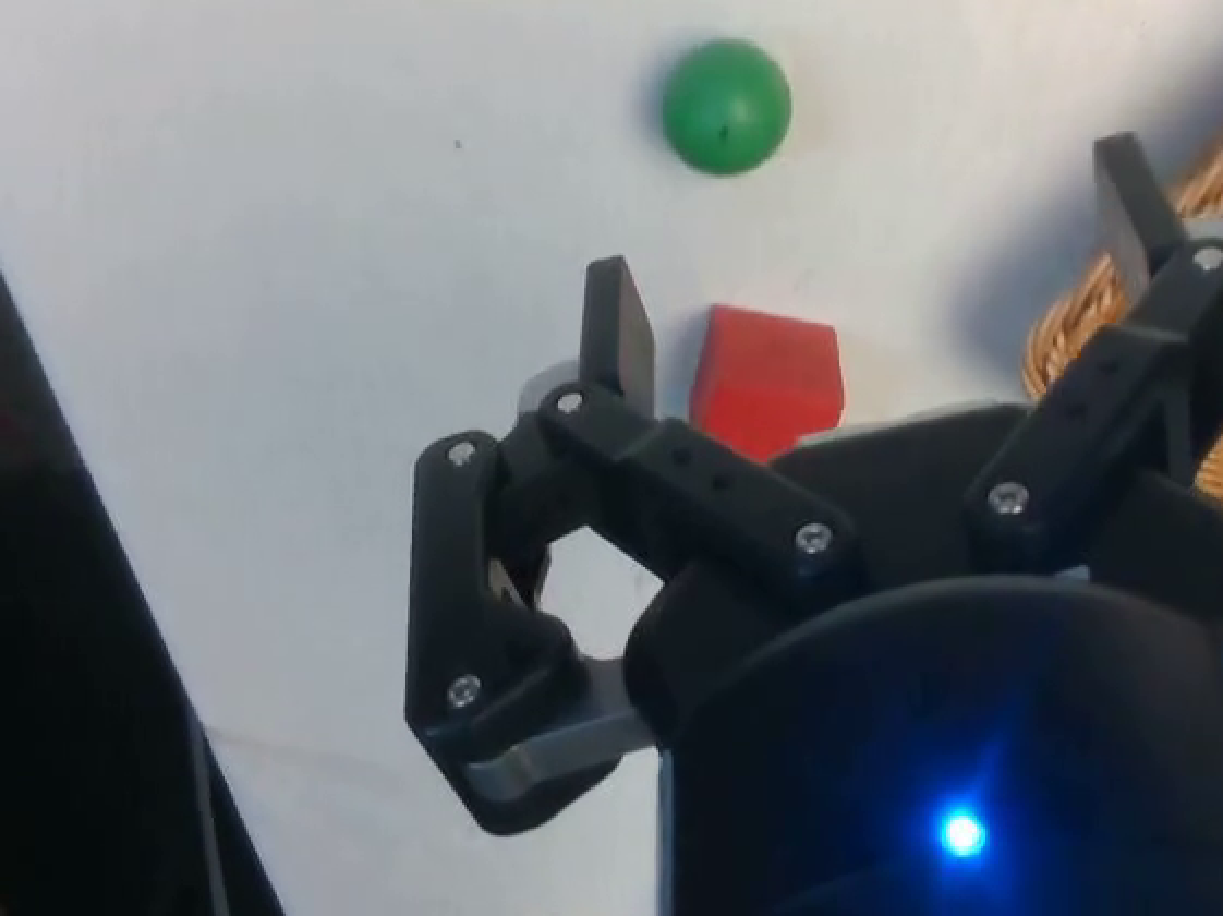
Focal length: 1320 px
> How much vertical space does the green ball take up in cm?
4.2
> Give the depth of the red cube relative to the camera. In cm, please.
48.2
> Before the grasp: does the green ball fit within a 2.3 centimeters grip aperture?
No
